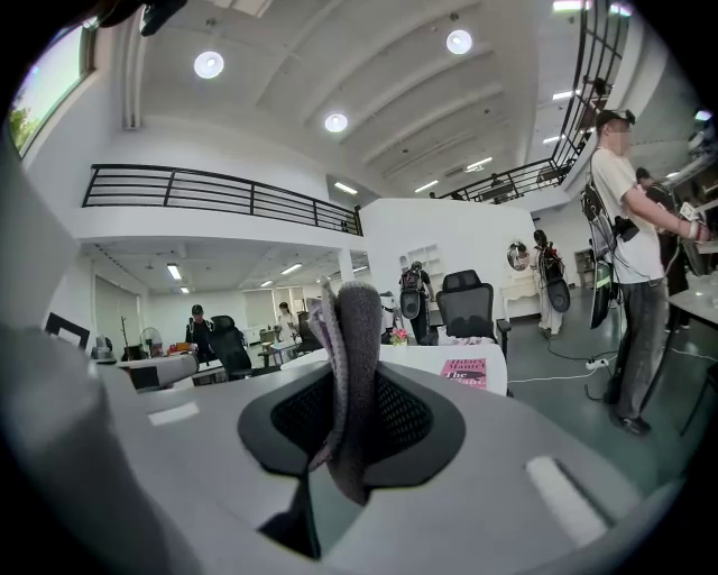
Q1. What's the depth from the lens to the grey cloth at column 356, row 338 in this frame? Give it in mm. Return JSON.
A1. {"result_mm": 85}

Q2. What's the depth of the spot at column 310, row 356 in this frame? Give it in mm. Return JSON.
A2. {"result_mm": 1121}

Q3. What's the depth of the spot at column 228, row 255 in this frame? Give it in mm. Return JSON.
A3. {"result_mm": 3380}

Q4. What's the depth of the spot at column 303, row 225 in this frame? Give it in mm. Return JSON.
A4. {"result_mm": 3434}

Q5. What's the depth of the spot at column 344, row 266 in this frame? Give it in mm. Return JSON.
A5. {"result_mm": 4160}

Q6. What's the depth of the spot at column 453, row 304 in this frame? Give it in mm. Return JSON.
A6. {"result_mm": 1432}

